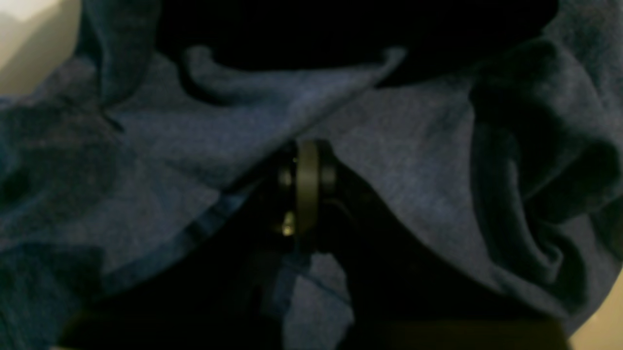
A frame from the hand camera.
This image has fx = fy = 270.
Prompt: Can you tell me whether the surface at (476, 210) or the surface at (606, 304) is closer to the camera?
Response: surface at (476, 210)

Prompt: Is the surface at (430, 335) nearer the camera than the surface at (428, 170), or is it the reverse?
Response: surface at (430, 335)

Prompt: What distance is there between the surface at (428, 170) and the surface at (430, 335)? Measure in cm.
Response: 10

Prompt: I want to know how far the surface at (522, 261) is from the camera. Measure in cm.
Response: 13

Prompt: What's the range from the camera to the surface at (427, 136)? Measure in cm.
Response: 13

Prompt: What's the z-distance of the surface at (458, 182) from the camera? Measure in cm.
Response: 13

Prompt: Find the real distance, not the image one, between the surface at (606, 304) and the surface at (476, 210). Measure in cm.
Response: 11

